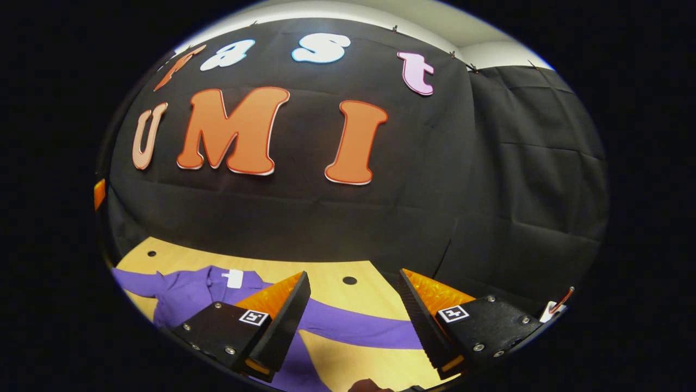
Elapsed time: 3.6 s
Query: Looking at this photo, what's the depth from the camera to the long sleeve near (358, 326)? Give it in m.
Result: The camera is separated from the long sleeve near (358, 326) by 0.329 meters.
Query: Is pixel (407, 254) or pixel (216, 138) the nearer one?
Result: In the depth comparison of pixel (407, 254) and pixel (216, 138), the closer one is pixel (216, 138).
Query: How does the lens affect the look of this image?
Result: It is a wide fisheye view that curves the scene and leaves the corners black.
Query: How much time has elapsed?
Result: 3.6 seconds have elapsed.
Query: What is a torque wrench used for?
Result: It is used to tighten a bolt or nut to a set torque.
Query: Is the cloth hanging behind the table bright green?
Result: No, it's black.
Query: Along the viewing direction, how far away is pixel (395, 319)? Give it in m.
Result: Measured from the camera, pixel (395, 319) is 0.361 meters away.
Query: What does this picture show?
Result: A fisheye view of a gripper's two jaws over a light wooden table with a purple garment on it, in front of a black cloth with colourful letters attached.
